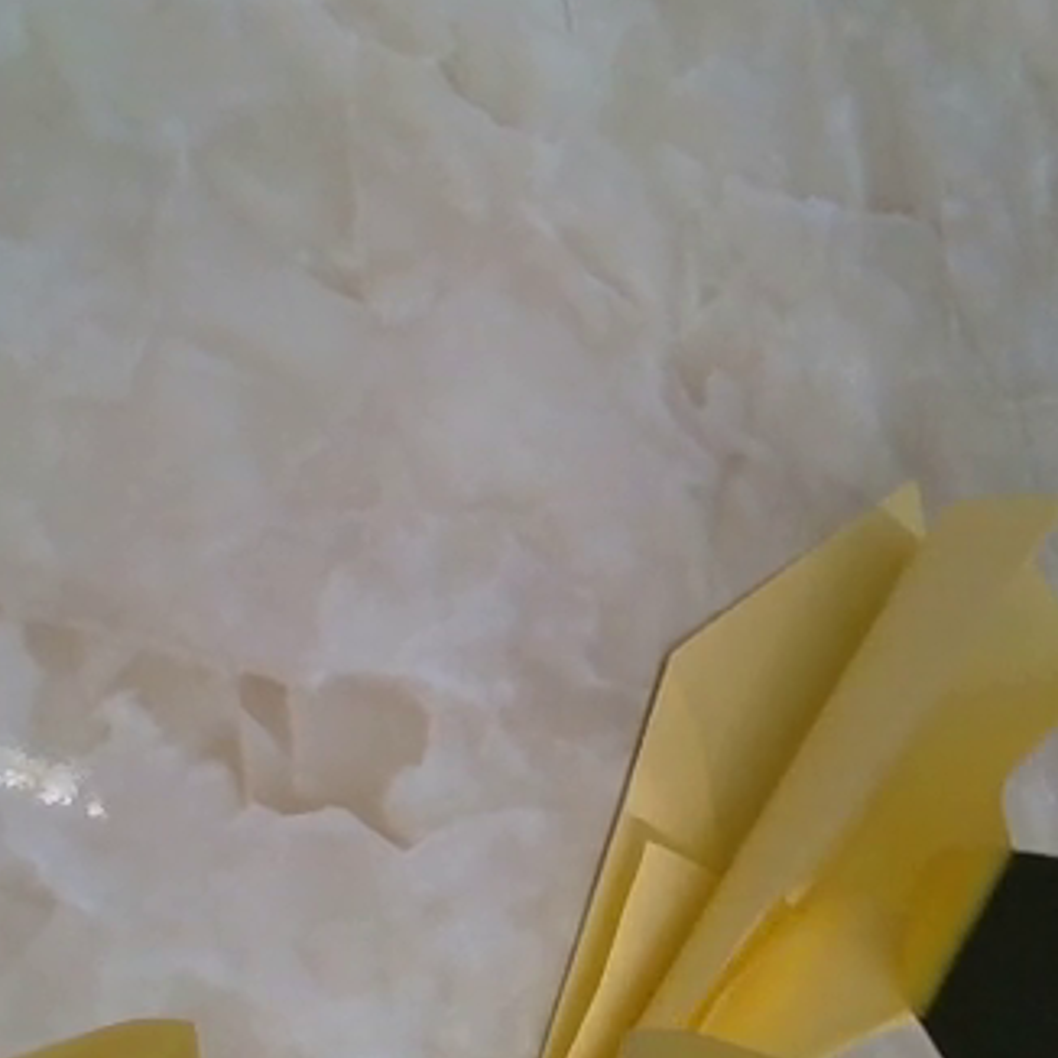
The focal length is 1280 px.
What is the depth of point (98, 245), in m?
0.18
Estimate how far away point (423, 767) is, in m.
0.23
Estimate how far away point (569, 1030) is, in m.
0.25
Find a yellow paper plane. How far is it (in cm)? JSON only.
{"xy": [806, 851], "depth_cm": 26.4}
